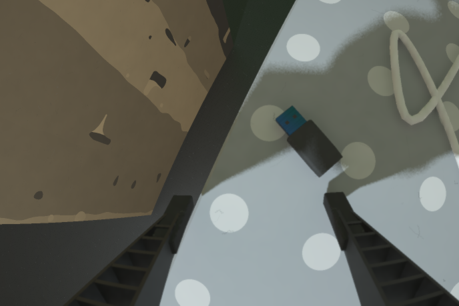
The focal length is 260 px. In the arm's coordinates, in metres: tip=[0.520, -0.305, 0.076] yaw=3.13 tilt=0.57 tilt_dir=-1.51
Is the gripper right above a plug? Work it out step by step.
Plug: at (309, 141)
Spot straight below the gripper: (258, 200)
Error right in the picture ≈ 0.027 m
Error up in the picture ≈ 0.029 m
Picture right, in the arm's axes = (cos(yaw), sin(yaw)) = (cos(3.13), sin(3.13)) = (-1.000, 0.012)
Picture up, in the arm's axes = (-sin(yaw), cos(yaw)) = (-0.012, -1.000)
Move = error right * picture right + error up * picture up = 0.027 * (-1.000, 0.012) + 0.029 * (-0.012, -1.000) = (-0.027, -0.029) m
Target = tip + move = (0.520, -0.305) + (-0.027, -0.029) = (0.493, -0.334) m
Distance to move = sqrt((-0.027)^2 + (-0.029)^2) = 0.040 m
Lined up (within 0.02 m)? 0.040 >= 0.02, so no
